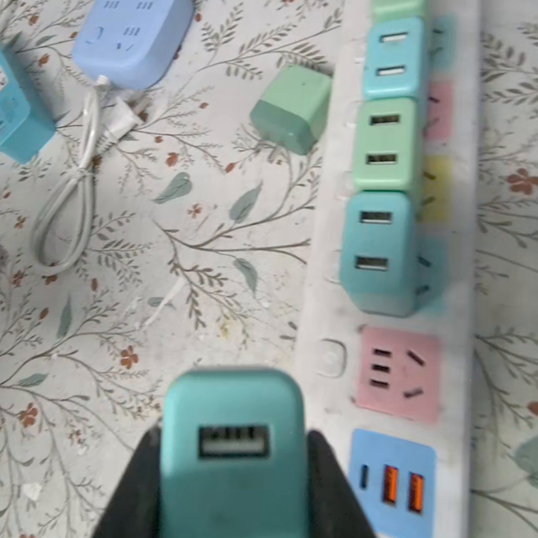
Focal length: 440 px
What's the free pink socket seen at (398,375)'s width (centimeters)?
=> Measured across, the free pink socket seen at (398,375) comes to 3.3 centimeters.
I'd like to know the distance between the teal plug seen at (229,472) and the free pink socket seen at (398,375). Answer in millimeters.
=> Straight-line distance, the teal plug seen at (229,472) to the free pink socket seen at (398,375): 142 millimeters.
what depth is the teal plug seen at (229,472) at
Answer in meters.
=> The z-distance from the camera to the teal plug seen at (229,472) is 0.075 meters.
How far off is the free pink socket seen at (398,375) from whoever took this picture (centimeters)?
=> The depth of the free pink socket seen at (398,375) is 19.4 centimeters.
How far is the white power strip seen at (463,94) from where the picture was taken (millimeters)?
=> The camera sees the white power strip seen at (463,94) at a depth of 227 millimeters.
